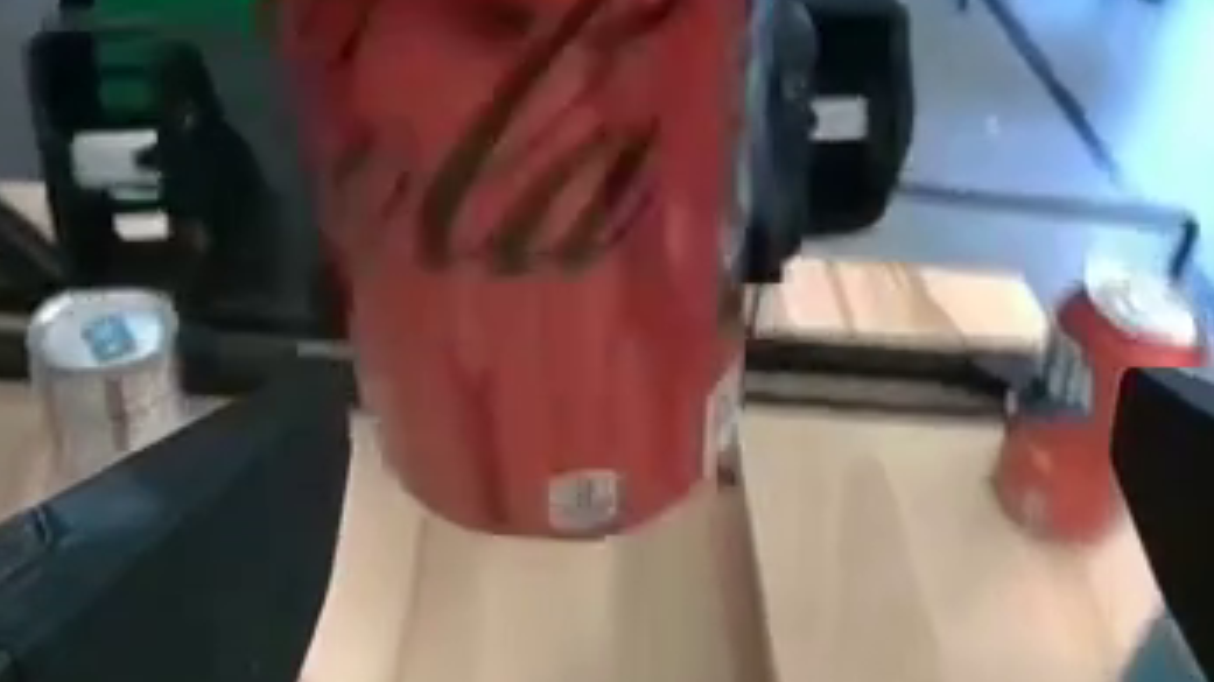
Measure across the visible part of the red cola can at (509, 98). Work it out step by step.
Actual size ~ 5.5 cm
Endpoints: (293, 86), (743, 112)
Apparent size = sqrt((743 - 293)**2 + (112 - 86)**2) = 451 px
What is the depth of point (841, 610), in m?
0.477
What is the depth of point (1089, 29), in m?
3.758
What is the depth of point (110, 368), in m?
0.417
